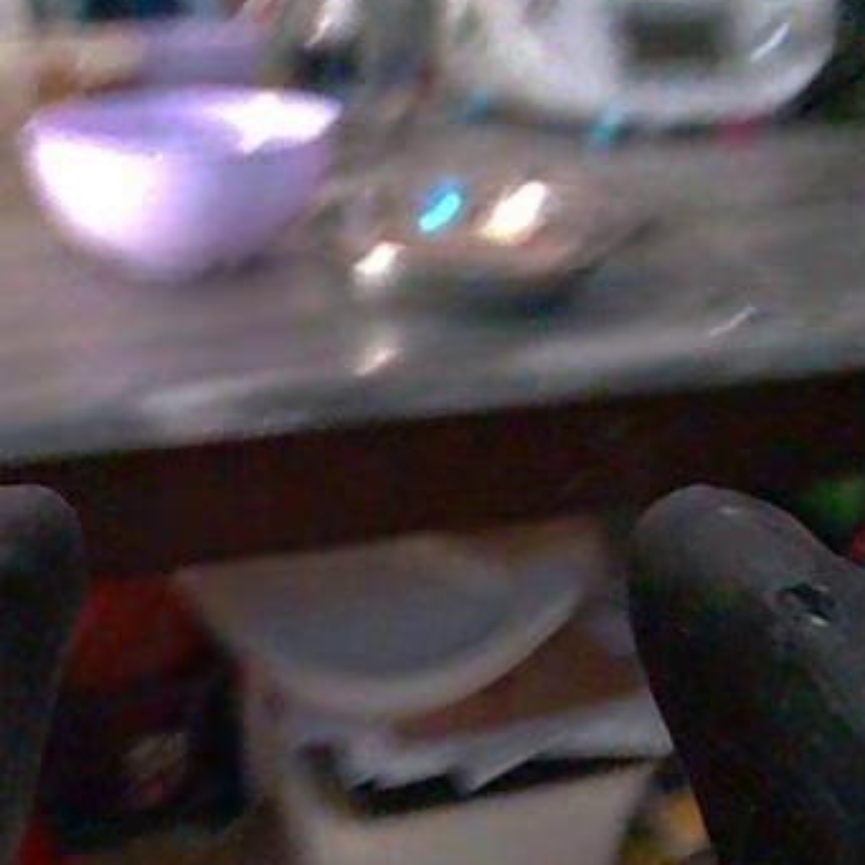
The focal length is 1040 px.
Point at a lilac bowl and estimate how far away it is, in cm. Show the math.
Pixel: (173, 183)
Edges: (34, 182), (320, 182)
Size in pixels = 320 - 34 = 286 px
Real size: about 12.6 cm
Depth = focal length * real size / size in pixels = 1040 * 12.6 / 286 = 45.8 cm
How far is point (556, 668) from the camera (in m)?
0.88
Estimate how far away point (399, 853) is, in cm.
87.7
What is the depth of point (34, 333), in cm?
41.2
